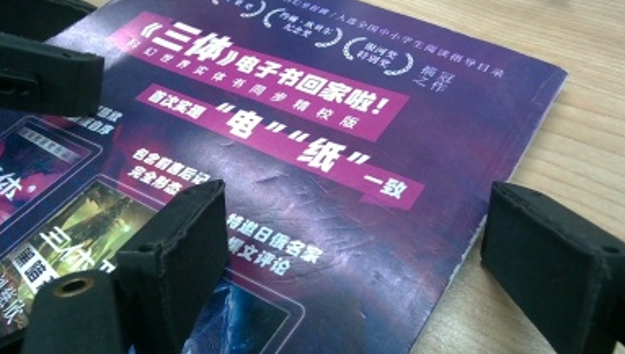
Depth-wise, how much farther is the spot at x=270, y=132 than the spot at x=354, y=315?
Roughly 3.4 centimetres farther from the camera.
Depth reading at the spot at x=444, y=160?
Its depth is about 10.9 centimetres.
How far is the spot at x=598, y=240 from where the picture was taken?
Around 5.9 centimetres.
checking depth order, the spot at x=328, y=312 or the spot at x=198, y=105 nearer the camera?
Should be the spot at x=328, y=312.
